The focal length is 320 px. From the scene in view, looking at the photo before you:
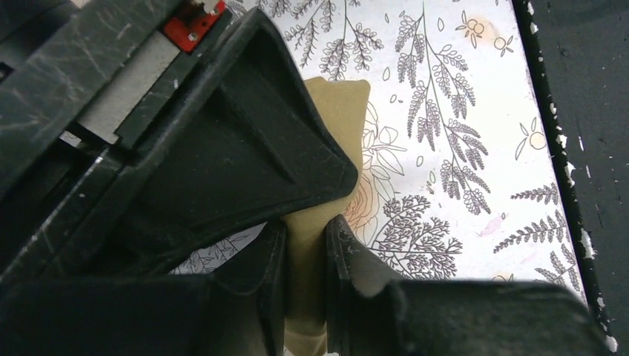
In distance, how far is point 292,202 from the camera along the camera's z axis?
11.3cm

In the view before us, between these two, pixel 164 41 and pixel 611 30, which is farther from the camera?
pixel 611 30

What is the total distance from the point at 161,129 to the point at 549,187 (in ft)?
0.563

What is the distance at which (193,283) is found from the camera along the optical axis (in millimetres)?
33

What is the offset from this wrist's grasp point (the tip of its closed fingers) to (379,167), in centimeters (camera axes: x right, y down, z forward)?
(3.5, -2.6, 1.4)

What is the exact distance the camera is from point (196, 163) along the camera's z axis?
8.8cm

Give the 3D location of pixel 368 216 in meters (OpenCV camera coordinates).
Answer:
(0.027, 0.018, 0.163)

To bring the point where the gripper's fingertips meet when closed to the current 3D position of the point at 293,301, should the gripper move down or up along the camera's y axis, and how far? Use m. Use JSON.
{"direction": "down", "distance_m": 0.027}

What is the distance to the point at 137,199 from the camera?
0.076 meters

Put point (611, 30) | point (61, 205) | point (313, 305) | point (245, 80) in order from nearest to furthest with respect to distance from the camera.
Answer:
point (61, 205) < point (245, 80) < point (313, 305) < point (611, 30)

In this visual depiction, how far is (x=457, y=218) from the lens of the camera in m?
0.159

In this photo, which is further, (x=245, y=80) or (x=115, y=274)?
(x=245, y=80)

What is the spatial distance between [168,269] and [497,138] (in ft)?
0.510

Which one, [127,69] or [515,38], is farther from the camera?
[515,38]

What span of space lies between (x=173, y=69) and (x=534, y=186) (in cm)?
16.5

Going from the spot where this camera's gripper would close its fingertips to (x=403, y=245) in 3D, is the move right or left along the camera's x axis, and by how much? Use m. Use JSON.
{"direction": "right", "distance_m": 0.047}

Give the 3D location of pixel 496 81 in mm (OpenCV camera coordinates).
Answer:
(90, -50, 158)

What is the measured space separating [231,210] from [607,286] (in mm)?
179

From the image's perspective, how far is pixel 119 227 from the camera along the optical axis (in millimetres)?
71

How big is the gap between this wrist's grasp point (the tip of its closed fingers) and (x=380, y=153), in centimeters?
5.0

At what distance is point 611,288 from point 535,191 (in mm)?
57

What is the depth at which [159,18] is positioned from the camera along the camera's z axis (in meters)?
0.066

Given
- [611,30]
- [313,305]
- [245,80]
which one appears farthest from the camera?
[611,30]

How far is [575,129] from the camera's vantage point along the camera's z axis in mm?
153

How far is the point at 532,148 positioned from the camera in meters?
0.156

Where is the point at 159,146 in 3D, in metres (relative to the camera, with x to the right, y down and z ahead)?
(-0.034, -0.008, 0.069)

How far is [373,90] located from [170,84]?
11.2cm
